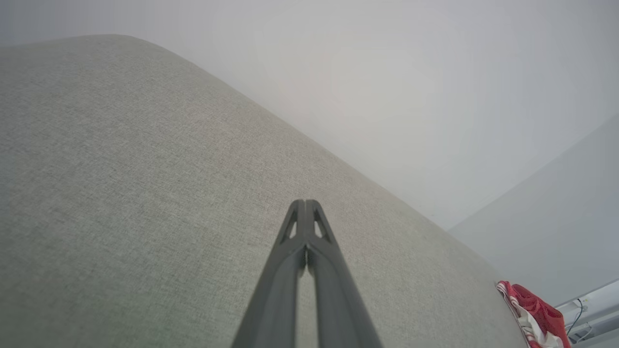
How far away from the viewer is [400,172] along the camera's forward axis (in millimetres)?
729

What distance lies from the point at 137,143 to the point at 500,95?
74.0 centimetres

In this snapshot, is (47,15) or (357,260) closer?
(357,260)

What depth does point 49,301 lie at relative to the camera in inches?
4.87

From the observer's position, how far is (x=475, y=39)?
50.6 cm

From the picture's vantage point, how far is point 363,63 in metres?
0.56

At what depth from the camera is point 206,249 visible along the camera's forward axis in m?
0.19

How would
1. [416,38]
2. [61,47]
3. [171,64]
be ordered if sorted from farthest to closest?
[416,38], [171,64], [61,47]

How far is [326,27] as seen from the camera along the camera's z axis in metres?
0.52

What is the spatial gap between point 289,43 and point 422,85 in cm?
33.4

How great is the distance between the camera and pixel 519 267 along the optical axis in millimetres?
901

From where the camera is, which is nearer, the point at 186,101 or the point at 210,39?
the point at 186,101

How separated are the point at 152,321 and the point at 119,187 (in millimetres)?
104

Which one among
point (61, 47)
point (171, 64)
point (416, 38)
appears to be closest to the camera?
point (61, 47)

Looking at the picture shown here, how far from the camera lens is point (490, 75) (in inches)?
21.55

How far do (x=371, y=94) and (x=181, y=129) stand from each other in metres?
0.47

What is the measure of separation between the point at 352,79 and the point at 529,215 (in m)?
0.77

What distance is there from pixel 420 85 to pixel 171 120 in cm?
54.7

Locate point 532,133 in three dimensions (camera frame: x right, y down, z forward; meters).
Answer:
(0.601, -0.091, 0.621)

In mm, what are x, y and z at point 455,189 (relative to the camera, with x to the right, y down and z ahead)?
(467, 69, 752)

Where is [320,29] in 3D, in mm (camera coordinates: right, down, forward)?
(29, -307, 527)

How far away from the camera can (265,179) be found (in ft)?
0.95

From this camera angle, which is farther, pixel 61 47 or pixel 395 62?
pixel 395 62
